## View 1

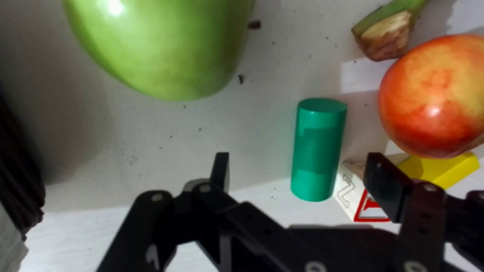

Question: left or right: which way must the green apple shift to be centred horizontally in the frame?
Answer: right

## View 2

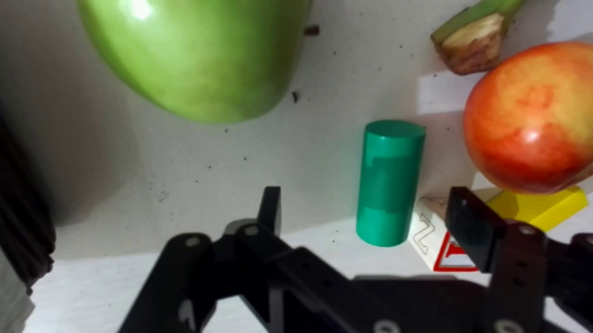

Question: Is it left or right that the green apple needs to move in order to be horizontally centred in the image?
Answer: right

